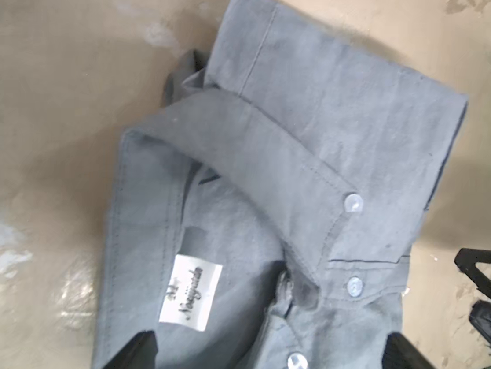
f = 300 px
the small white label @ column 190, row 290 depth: 15.5 cm
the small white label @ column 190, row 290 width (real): 2.5 cm
